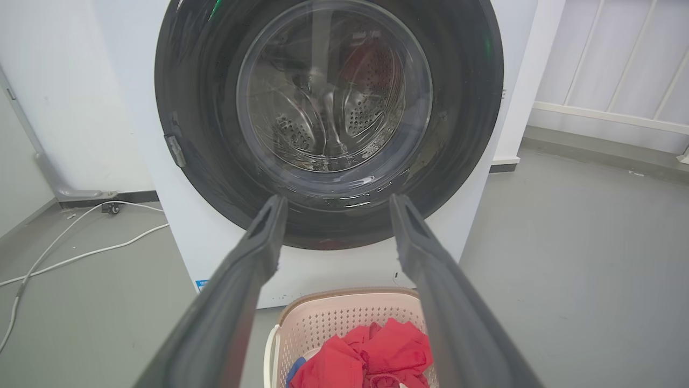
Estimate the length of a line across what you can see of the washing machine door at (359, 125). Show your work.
Actual size: about 49.2 cm
Edges: (161, 125), (493, 125)
Size in pixels = 493 - 161 = 332 px
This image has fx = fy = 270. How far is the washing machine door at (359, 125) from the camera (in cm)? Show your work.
Distance = focal length * actual size / size in pixels = 270 * 49.2 / 332 = 40.0 cm
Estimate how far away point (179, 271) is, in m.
0.765
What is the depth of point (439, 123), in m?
0.427
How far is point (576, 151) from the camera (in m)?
1.473
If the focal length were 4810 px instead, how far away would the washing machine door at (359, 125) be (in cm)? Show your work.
Distance = focal length * actual size / size in pixels = 4810 * 49.2 / 332 = 712.8 cm
